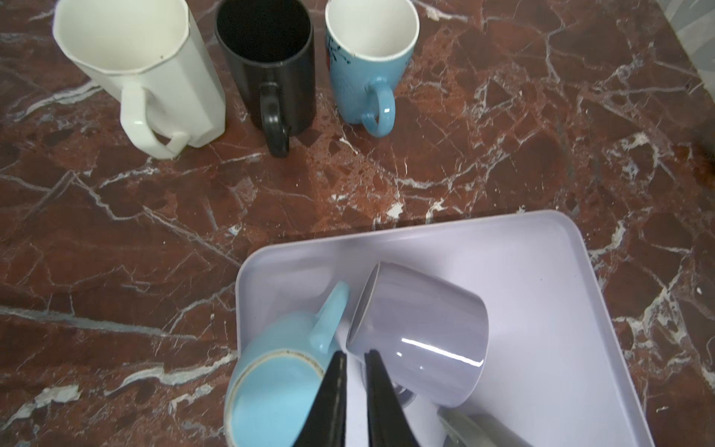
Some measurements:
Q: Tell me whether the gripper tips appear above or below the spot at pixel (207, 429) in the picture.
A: Above.
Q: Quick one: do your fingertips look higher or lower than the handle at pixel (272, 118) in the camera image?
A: Lower.
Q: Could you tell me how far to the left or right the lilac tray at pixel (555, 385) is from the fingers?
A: Right: 0.207 m.
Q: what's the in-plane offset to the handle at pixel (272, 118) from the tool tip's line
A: Left: 0.068 m, up: 0.066 m.
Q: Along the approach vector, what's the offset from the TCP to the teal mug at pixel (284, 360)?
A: Approx. 0.033 m.
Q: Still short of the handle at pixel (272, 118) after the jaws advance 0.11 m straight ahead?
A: Yep.
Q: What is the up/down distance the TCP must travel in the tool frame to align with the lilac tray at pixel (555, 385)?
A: Down: 0.168 m.
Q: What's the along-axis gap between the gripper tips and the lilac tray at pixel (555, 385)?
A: Approx. 0.097 m.
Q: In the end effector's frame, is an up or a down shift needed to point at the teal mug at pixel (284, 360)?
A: Down.
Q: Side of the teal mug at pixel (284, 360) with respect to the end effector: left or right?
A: Left.
